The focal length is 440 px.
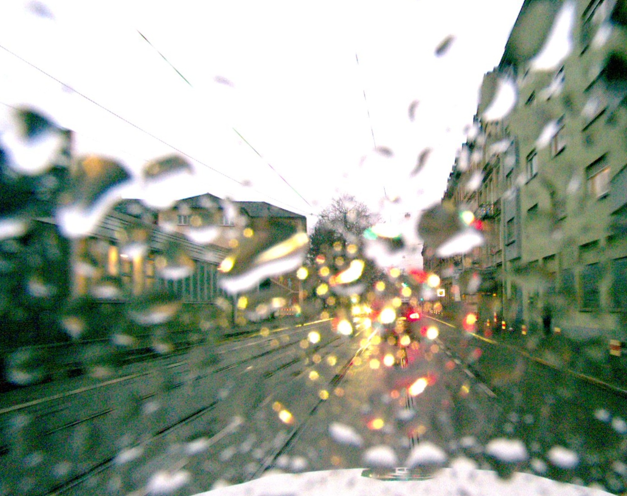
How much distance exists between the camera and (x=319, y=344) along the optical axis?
1696 cm

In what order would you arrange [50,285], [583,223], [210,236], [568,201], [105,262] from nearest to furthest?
[583,223] → [568,201] → [50,285] → [105,262] → [210,236]

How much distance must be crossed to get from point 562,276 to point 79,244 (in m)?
20.2

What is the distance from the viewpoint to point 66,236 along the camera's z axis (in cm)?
1961

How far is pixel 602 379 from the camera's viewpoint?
24.3 ft

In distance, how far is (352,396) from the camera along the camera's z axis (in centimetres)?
704

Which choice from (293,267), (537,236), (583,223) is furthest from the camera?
(293,267)

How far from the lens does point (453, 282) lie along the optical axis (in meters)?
26.4

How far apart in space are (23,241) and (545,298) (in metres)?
19.8

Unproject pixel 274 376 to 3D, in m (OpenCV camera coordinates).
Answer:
(-0.77, 2.73, 9.33)

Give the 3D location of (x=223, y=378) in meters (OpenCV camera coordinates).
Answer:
(-1.85, 2.79, 9.54)

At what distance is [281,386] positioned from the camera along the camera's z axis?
816cm

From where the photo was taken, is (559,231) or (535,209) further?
(535,209)

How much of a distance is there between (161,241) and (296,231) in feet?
126

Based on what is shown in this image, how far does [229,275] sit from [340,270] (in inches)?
1097

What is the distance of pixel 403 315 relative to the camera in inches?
723

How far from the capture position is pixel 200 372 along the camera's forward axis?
1046 cm

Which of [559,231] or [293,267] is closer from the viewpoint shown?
[559,231]

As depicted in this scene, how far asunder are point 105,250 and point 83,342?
420 centimetres

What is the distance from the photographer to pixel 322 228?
57.0 metres

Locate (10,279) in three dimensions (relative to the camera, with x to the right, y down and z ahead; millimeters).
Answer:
(-10051, 1201, 16922)

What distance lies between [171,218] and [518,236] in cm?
4621

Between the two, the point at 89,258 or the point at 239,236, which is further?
the point at 239,236
